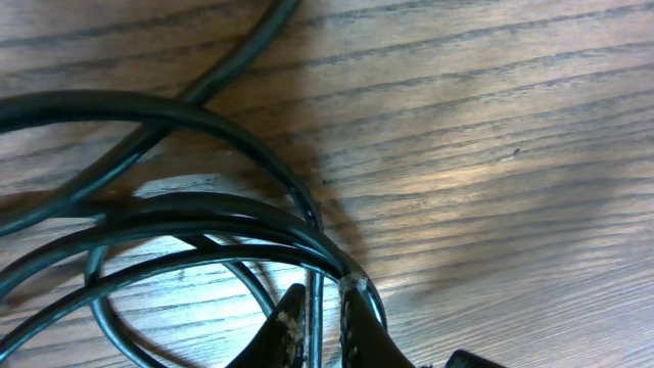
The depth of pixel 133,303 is 10.3 cm.
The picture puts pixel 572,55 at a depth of 9.7 cm.
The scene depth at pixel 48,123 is 7.2 cm.
